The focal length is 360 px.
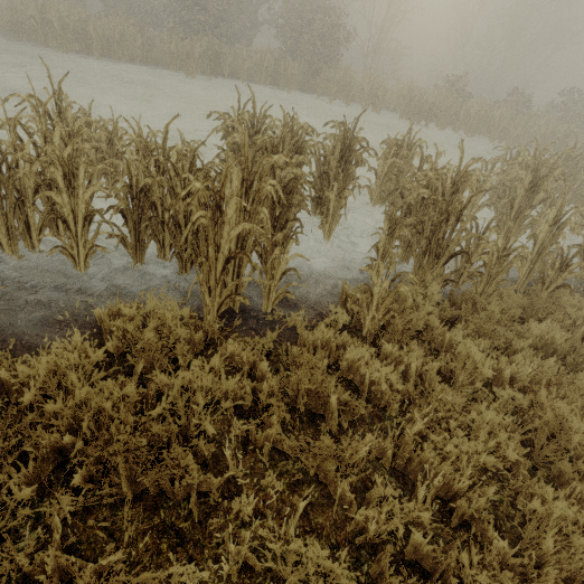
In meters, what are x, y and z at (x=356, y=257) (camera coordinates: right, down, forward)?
(1.10, -0.60, 6.08)

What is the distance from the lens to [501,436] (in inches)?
120

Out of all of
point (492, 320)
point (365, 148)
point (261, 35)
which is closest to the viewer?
point (492, 320)

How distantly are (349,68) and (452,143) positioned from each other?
7.69 m

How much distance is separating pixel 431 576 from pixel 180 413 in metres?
2.06

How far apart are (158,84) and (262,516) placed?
16.9 m

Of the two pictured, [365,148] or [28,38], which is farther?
[28,38]

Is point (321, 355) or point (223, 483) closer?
point (223, 483)

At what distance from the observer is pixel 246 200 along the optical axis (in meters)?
3.62

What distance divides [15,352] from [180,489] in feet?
6.81

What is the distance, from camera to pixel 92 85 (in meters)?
12.3

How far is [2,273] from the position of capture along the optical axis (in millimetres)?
4188

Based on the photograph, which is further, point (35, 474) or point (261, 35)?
point (261, 35)

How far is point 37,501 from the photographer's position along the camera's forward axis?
8.16 ft

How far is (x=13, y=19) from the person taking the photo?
15632mm

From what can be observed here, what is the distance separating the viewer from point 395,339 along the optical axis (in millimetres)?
4117

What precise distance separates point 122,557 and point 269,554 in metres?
0.89

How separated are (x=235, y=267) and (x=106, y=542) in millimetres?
2570

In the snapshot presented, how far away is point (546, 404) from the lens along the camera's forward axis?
3.22 m

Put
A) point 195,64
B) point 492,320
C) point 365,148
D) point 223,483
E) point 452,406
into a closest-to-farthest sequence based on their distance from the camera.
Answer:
point 223,483, point 452,406, point 492,320, point 365,148, point 195,64

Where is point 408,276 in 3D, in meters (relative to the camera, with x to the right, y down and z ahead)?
(1.22, -0.17, 3.71)

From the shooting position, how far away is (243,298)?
3648 mm

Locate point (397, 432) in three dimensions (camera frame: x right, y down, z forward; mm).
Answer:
(910, 1192, 3155)
